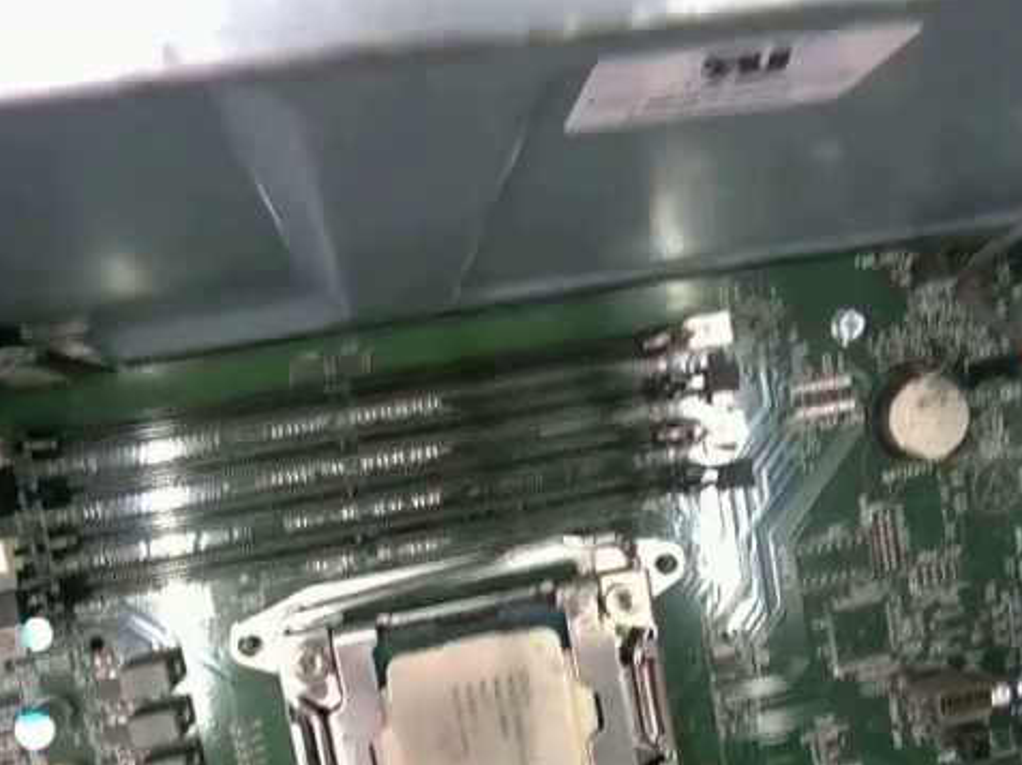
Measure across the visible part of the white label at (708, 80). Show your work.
True span ≈ 3.1 cm
Edges: (579, 96), (888, 59)
Span in the image = sqrt((888 - 579)^2 + (96 - 59)^2) = 311 px
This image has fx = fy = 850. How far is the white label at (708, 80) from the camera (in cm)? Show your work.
Distance = focal length * true span / span in the image = 850 * 3.1 / 311 = 8.5 cm
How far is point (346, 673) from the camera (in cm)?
18.4
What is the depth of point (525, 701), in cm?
18.8
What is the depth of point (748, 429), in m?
0.199
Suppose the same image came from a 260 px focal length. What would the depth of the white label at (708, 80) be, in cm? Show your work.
Distance = focal length * true span / span in the image = 260 * 3.1 / 311 = 2.6 cm
